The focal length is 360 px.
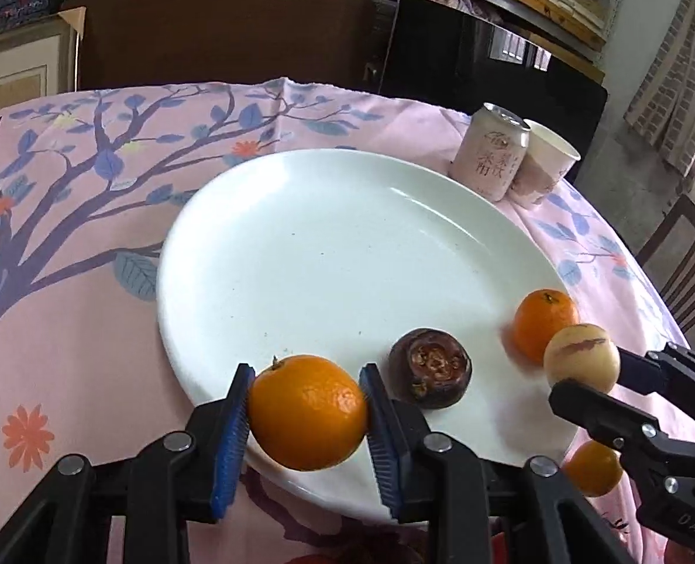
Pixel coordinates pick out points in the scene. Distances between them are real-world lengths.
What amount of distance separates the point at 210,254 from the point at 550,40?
149.4cm

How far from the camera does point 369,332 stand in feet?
0.642

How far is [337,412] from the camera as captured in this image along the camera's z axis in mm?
93

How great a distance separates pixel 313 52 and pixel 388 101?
580 millimetres

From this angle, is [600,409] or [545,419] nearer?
[600,409]

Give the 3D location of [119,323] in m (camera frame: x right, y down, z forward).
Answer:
(-0.117, 0.022, 0.159)

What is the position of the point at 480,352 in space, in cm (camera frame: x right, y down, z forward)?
(8.1, 4.2, 20.5)

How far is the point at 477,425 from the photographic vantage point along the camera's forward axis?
0.169 metres

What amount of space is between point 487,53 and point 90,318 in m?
1.180

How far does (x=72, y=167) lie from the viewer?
9.08 inches

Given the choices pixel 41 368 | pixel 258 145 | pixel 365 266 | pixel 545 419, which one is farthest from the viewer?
pixel 258 145

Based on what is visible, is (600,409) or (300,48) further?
(300,48)

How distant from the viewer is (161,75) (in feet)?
2.552

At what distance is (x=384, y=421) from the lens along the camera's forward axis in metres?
0.088

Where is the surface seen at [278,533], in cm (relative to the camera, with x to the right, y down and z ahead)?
(-2.5, 10.1, 11.7)

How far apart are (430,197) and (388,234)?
57 millimetres

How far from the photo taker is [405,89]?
94.2 cm

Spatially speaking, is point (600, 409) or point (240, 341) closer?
point (600, 409)

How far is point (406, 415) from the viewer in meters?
0.089

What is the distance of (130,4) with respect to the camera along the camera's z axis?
610 mm

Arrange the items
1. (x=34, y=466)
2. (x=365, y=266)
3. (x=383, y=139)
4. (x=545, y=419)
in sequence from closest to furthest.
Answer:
(x=34, y=466) → (x=545, y=419) → (x=365, y=266) → (x=383, y=139)

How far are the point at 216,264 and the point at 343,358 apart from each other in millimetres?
83

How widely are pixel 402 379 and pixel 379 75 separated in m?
1.016
